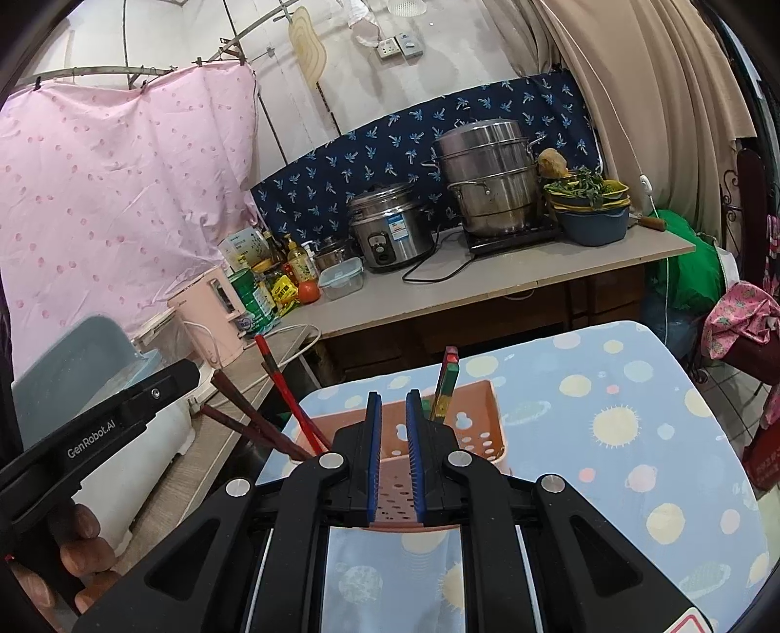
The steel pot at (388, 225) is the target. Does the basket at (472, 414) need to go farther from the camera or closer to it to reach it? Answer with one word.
Farther
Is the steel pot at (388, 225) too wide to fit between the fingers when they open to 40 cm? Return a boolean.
False
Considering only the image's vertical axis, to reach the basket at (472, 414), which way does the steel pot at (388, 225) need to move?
Down
